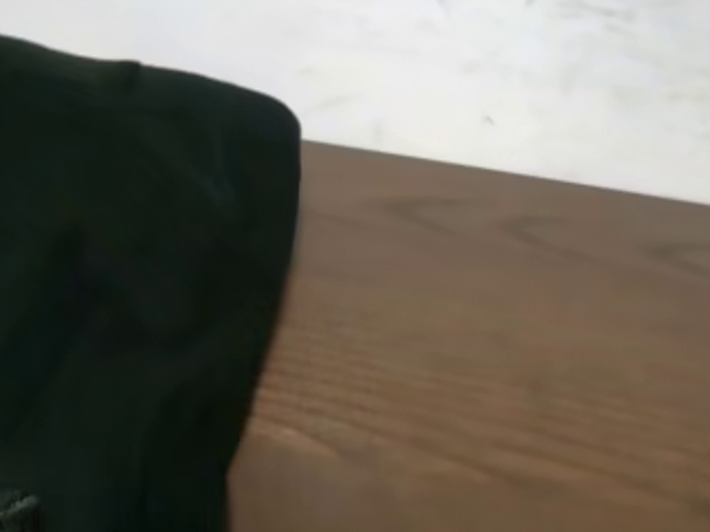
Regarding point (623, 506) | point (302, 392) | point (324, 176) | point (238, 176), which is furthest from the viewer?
point (324, 176)

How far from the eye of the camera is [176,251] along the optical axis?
33.4 cm

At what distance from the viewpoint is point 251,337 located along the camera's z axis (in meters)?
0.349

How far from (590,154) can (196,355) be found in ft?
1.358

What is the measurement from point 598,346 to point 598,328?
0.019 m

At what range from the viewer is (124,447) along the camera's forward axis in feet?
0.804

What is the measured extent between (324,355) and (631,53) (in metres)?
0.356

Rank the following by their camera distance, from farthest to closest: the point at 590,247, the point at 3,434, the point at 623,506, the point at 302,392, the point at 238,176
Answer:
the point at 590,247
the point at 238,176
the point at 302,392
the point at 623,506
the point at 3,434

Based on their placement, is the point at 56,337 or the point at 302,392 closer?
the point at 56,337

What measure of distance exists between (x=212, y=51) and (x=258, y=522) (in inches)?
16.57

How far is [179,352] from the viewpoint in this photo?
0.297 meters

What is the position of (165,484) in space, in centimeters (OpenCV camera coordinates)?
(-6.5, 7.6, 24.9)

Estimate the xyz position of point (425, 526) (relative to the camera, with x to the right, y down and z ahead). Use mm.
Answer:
(29, 108, 292)

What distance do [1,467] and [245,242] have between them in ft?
0.564

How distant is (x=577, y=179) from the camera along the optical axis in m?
0.606

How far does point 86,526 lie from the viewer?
0.714 feet

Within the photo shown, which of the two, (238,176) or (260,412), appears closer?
(260,412)

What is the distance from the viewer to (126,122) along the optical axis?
0.384m

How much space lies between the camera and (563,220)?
54.5 cm

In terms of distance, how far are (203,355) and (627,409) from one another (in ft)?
0.717

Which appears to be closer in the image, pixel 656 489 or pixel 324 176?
pixel 656 489

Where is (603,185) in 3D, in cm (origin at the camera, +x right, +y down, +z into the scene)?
(21.4, -6.9, 60.7)

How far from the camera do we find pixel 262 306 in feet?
1.202
